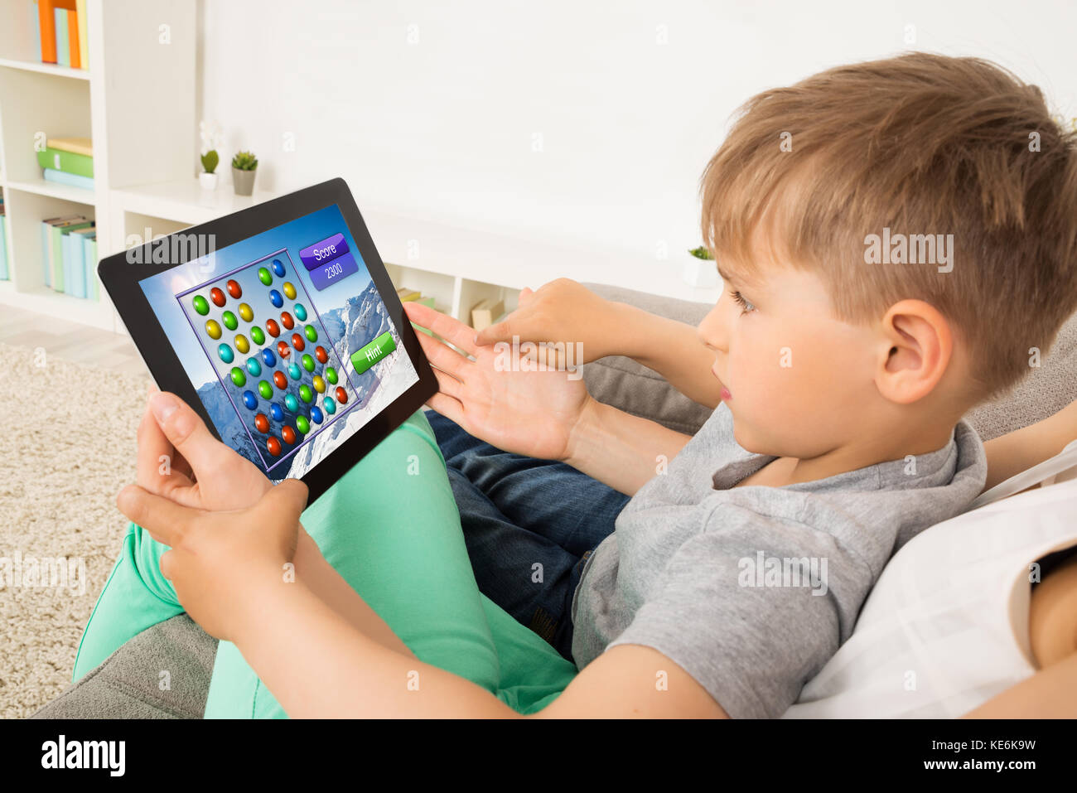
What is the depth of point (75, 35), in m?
2.31
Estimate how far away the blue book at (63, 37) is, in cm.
232.3
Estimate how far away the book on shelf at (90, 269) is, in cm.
253.9
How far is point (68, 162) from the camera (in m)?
2.46
